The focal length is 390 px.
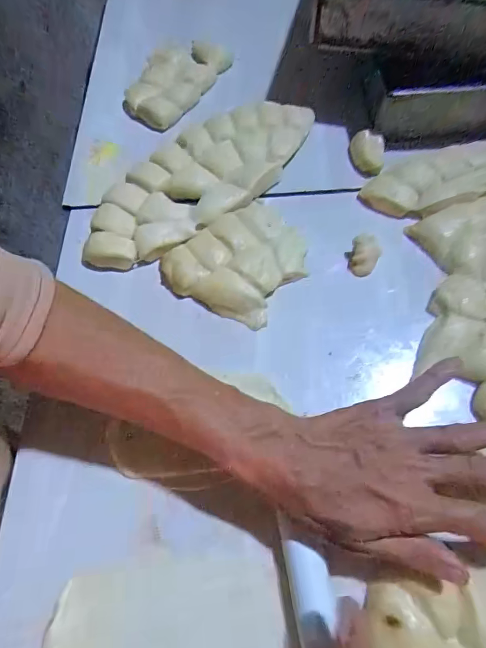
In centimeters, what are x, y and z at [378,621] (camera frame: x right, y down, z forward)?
(8.3, 18.1, 24.0)

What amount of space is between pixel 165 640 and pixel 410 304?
37.7 centimetres

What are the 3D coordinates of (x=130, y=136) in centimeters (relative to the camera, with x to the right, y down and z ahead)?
(-13.2, -22.0, 46.1)

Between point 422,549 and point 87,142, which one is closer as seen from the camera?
point 422,549

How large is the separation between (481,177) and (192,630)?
0.451 meters

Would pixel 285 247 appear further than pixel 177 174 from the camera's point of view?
No

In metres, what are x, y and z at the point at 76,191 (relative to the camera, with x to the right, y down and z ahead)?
(-0.177, -0.141, 0.419)

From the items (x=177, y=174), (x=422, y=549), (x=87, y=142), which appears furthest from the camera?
(x=87, y=142)

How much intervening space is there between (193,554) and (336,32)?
48.9 centimetres

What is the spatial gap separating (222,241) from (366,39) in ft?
0.860

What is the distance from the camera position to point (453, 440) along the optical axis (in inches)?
9.56

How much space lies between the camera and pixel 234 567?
10.58 inches

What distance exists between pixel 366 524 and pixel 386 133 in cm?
38.8

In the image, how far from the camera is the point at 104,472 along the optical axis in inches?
11.73

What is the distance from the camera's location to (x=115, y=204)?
402 mm

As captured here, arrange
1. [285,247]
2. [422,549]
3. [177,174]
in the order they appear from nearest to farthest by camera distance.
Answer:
[422,549] < [285,247] < [177,174]

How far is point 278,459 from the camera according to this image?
0.774ft

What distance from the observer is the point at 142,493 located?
0.291 metres

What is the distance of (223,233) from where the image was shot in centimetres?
37.9

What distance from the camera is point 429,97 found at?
0.394 meters

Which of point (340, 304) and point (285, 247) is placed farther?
point (340, 304)

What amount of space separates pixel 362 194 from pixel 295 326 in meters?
0.177

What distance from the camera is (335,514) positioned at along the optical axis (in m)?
0.225
